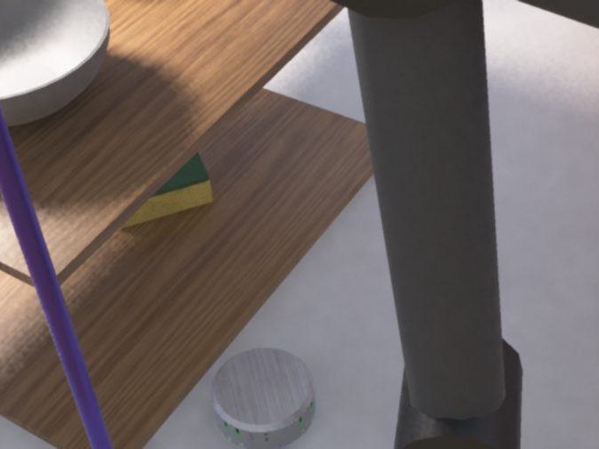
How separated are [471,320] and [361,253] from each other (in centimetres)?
41.5

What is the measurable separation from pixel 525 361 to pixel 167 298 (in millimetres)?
325

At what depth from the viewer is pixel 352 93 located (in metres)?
1.175

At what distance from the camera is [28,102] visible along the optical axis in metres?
0.733

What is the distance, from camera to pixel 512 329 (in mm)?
924

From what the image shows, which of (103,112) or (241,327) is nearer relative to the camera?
(103,112)

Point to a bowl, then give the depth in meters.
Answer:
(12, 55), 0.844 meters

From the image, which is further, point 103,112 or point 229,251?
point 229,251

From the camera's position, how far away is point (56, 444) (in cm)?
85.8

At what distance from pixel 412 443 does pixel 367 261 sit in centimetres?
35.5

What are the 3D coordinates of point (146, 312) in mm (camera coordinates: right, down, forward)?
(-139, 80, 949)

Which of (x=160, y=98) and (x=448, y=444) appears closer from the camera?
(x=448, y=444)

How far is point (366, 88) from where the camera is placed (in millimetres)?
494

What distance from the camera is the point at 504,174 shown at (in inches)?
41.98

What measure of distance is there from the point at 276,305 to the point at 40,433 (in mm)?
238

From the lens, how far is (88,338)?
3.055 ft

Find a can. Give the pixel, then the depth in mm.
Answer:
(263, 398), 844 mm

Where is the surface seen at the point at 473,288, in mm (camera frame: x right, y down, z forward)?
(95, 35, 571)

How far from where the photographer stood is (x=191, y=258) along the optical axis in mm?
993
